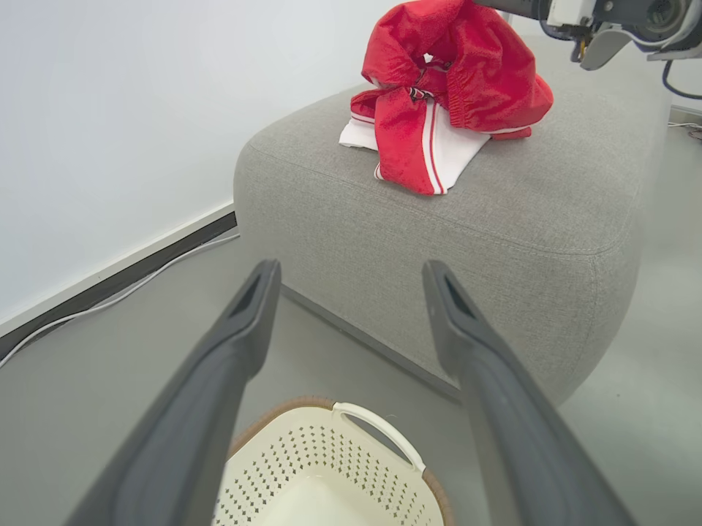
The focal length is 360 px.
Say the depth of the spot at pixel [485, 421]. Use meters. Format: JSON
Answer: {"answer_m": 0.067}
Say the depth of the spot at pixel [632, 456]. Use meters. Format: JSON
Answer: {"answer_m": 0.498}
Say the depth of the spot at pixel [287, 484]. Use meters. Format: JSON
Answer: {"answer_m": 0.450}
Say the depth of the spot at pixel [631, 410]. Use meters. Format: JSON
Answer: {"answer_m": 0.547}
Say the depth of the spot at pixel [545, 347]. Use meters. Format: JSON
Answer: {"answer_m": 0.359}
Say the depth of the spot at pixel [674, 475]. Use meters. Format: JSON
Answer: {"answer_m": 0.477}
